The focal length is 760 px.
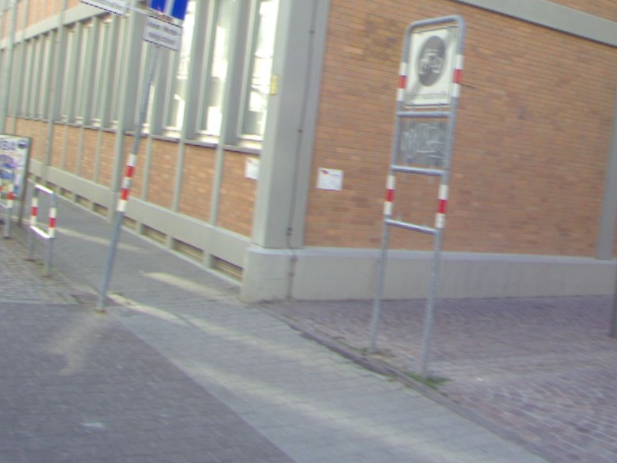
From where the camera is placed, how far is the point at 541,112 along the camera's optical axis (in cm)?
966

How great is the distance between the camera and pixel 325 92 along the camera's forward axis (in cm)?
799

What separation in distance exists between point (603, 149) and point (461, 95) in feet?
19.4

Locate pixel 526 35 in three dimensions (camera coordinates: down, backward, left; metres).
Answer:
(-2.38, -9.30, -2.76)

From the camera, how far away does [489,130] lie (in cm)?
922

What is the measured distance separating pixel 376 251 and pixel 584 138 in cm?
371

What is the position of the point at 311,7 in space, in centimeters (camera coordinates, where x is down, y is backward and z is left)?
(-221, -763, -3)

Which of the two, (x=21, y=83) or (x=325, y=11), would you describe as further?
(x=21, y=83)

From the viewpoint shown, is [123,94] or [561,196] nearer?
[561,196]

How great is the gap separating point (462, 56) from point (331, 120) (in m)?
2.85

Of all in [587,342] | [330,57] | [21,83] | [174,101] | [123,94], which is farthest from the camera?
[21,83]

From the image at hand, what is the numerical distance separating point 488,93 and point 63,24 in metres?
10.5

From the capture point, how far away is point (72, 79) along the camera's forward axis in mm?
15285

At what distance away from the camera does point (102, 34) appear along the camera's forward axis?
554 inches

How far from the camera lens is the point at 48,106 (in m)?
17.6

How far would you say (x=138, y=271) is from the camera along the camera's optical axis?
8.77 m

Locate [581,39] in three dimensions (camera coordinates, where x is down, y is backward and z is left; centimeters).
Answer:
(-248, -984, -368)

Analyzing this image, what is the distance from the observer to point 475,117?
8.98 meters

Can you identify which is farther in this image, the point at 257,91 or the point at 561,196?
the point at 561,196

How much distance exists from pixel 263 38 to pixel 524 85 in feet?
11.2

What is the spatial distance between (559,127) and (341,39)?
11.8 feet

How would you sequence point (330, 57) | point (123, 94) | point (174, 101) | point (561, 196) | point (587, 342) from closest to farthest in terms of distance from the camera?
point (587, 342) → point (330, 57) → point (561, 196) → point (174, 101) → point (123, 94)

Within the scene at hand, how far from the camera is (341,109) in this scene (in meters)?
8.13
